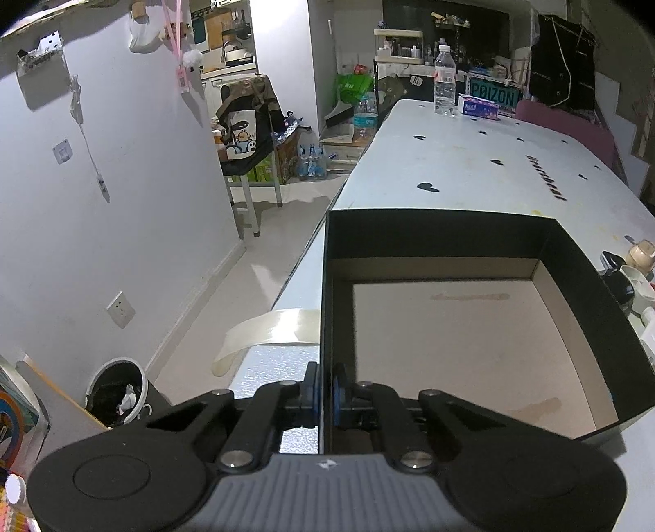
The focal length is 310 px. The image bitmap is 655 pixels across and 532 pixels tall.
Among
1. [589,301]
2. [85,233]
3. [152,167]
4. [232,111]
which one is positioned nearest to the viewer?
[589,301]

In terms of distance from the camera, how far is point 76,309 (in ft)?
2.162

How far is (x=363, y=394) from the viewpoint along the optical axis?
0.101 meters

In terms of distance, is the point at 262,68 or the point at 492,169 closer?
the point at 492,169

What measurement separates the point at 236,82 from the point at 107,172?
0.743 metres

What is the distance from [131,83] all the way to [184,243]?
2.125ft

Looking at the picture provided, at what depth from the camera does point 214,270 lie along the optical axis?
130.3cm

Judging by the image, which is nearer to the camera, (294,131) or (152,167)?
(152,167)

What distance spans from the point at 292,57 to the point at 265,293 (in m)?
1.592

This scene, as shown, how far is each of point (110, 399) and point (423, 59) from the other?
2344 millimetres

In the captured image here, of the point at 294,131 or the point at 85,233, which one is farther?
the point at 294,131

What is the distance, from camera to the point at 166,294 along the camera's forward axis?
1031mm

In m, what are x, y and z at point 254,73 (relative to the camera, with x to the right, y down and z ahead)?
(-0.521, -1.637, 1.725)

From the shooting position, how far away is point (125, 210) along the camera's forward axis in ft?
2.547

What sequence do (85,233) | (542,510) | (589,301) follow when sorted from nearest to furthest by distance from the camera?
(542,510)
(589,301)
(85,233)

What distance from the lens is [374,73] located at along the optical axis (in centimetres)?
165.1

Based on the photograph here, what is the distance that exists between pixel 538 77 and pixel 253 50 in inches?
75.60

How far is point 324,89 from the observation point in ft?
5.864

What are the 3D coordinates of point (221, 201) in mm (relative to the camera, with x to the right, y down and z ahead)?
(-465, -430, 1250)

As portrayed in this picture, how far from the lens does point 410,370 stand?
0.629 ft

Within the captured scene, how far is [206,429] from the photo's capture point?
71mm

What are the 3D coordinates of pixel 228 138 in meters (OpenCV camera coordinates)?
(-0.437, -0.712, 1.173)

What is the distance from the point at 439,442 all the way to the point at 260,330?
16.6 centimetres
